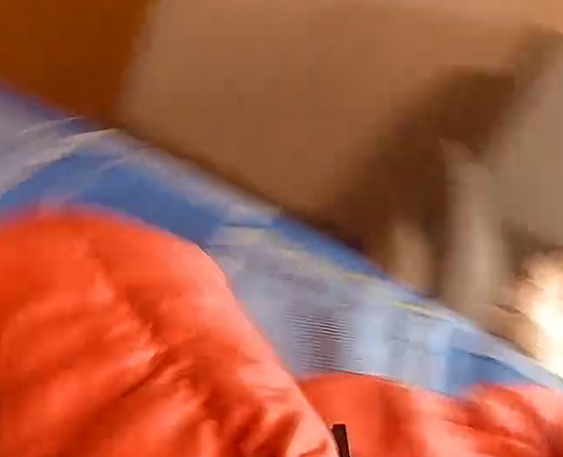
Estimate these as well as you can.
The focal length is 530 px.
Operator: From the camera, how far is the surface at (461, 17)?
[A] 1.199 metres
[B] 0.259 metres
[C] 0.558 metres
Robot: A
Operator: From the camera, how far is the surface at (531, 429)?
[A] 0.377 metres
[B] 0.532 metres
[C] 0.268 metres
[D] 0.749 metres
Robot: C
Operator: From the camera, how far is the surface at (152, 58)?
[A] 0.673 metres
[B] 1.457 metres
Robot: B
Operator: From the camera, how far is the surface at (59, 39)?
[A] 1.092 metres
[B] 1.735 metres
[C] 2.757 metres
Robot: A
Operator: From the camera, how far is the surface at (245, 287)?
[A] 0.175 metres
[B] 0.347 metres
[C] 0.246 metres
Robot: B
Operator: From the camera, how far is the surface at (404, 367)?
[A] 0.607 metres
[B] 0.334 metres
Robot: B
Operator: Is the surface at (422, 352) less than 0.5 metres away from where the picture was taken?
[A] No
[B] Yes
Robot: B
